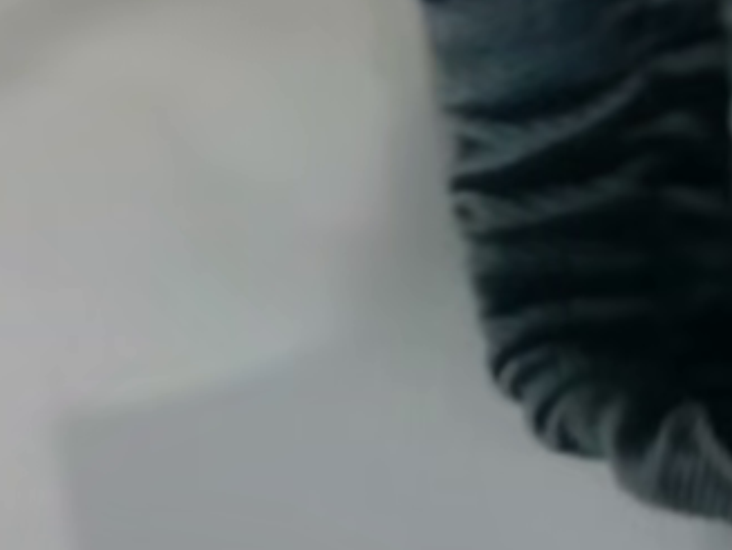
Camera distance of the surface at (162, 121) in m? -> 0.124 meters
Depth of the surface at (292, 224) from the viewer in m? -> 0.126 meters
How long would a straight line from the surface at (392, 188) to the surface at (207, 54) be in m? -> 0.020 meters
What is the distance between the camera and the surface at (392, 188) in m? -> 0.125 meters
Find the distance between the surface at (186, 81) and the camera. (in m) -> 0.123 meters
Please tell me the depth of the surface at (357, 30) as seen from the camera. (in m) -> 0.122 meters
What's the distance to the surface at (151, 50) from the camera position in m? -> 0.123 meters
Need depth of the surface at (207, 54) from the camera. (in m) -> 0.123 meters
